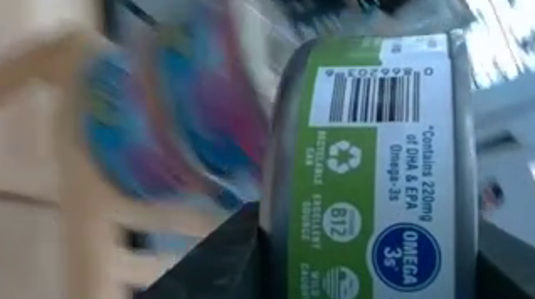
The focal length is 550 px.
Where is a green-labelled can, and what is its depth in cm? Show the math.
Location: (377, 172)
Endpoints: (258, 236), (475, 236)
Size in the image = 475 - 258 = 217 px
Physical size ≈ 3.3 cm
Distance = focal length · physical size / size in the image = 550 · 3.3 / 217 = 8.4 cm
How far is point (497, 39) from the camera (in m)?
3.910
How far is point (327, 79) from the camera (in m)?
0.093
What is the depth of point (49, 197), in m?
0.453
